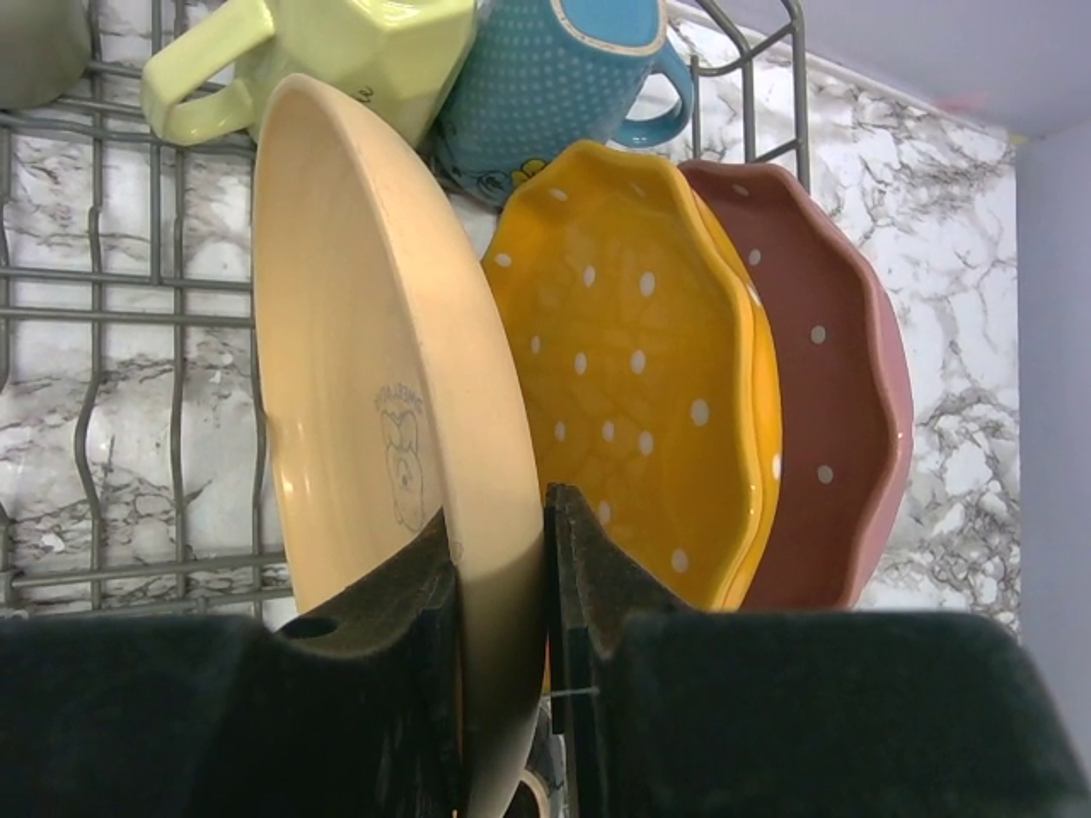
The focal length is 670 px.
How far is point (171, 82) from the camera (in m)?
0.22
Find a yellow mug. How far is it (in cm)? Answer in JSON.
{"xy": [392, 51], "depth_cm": 20.9}
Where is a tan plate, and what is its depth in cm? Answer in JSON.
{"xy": [396, 413], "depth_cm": 19.2}
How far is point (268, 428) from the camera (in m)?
0.25
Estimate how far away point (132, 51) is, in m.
0.27
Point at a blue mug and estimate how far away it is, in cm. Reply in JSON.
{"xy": [554, 72], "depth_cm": 24.4}
